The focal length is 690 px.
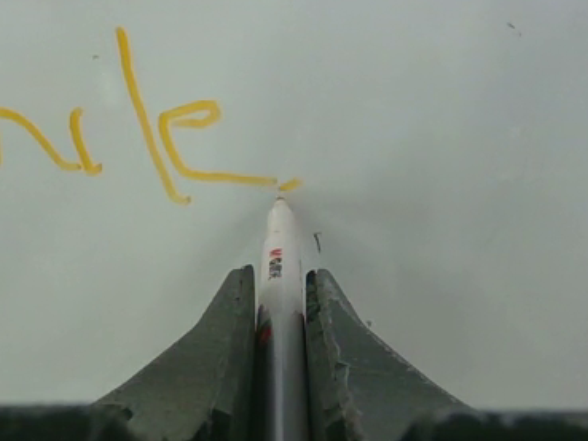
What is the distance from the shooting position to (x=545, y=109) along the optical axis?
0.659 feet

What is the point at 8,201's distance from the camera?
0.742 ft

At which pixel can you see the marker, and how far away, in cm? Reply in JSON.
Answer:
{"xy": [282, 238], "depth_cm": 17.8}

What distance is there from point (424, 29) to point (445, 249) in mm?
69

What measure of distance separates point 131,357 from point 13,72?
104 mm

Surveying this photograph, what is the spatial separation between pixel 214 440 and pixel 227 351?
31 millimetres

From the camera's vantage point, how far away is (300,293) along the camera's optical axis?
144 mm

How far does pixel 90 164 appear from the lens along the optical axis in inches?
8.59

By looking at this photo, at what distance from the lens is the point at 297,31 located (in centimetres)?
19.8

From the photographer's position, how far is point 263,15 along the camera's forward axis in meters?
0.197

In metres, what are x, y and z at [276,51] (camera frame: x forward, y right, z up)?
(0.201, -0.005, 0.049)

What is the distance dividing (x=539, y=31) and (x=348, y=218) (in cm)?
7.8

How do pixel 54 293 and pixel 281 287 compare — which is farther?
pixel 54 293

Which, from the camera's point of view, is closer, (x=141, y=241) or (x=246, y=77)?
(x=246, y=77)

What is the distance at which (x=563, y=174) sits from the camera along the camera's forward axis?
20.8cm

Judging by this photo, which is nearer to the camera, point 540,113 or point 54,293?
point 540,113

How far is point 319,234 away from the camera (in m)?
0.220

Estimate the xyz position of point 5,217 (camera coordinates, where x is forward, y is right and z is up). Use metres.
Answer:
(0.229, -0.096, 0.001)
